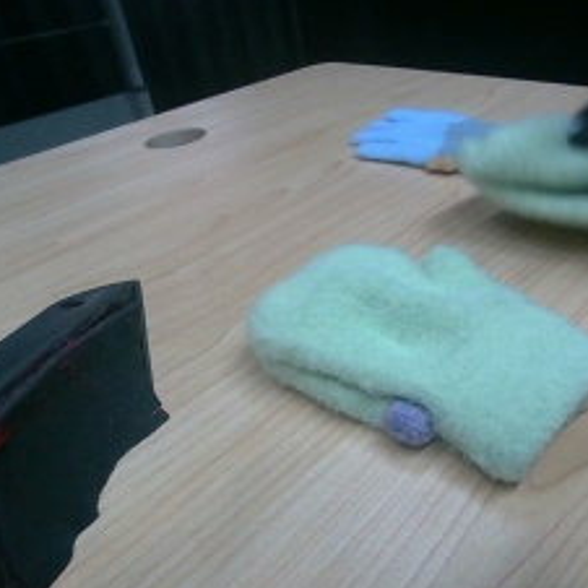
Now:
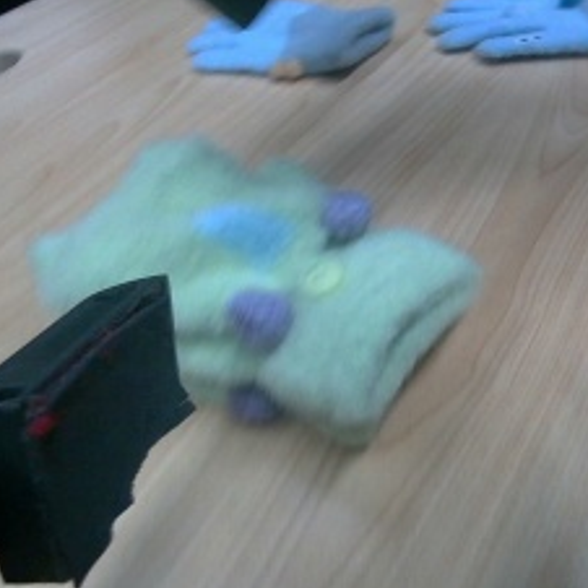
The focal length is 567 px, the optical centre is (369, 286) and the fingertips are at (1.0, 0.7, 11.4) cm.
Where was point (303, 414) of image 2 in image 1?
[462, 447]
